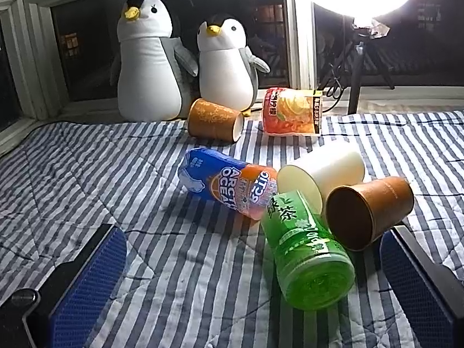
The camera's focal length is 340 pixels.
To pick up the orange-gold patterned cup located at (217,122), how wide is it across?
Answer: 6.1 cm
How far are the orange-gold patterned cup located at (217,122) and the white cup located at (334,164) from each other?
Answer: 25.9 cm
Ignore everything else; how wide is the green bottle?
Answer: 5.7 cm
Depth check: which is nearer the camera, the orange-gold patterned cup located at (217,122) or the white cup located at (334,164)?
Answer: the white cup
